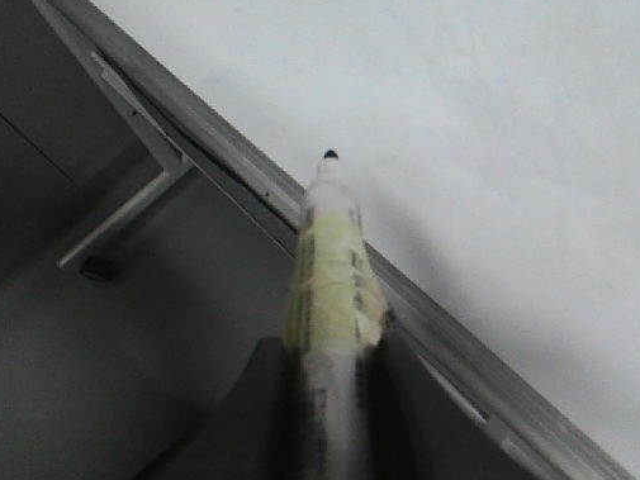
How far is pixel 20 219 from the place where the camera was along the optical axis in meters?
1.203

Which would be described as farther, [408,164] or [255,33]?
[255,33]

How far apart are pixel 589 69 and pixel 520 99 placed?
0.025 metres

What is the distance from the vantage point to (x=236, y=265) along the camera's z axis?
48.64 inches

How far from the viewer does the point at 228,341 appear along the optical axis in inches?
46.71

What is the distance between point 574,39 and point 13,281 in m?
1.316

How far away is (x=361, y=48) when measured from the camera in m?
0.252

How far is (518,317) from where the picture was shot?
24.0 centimetres

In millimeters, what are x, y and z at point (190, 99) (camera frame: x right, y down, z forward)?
(-69, -76, 333)

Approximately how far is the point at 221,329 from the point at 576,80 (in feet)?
3.474

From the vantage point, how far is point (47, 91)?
3.371 ft

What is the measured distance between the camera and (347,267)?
129mm

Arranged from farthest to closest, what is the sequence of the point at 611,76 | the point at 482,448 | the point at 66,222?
the point at 66,222 → the point at 611,76 → the point at 482,448

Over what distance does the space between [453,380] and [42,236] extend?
1.176 metres

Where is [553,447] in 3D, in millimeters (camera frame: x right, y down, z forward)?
(90, 80, 243)

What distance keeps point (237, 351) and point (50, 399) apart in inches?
14.44

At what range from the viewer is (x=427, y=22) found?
0.751 ft

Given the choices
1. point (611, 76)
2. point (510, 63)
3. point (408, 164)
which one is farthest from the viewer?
point (408, 164)

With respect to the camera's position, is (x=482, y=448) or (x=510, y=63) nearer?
(x=482, y=448)

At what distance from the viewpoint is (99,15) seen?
1.204ft

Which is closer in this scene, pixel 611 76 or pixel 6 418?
pixel 611 76

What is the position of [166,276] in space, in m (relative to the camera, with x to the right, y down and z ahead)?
(-0.308, 0.073, 1.259)

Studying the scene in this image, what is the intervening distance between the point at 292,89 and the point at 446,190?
89mm
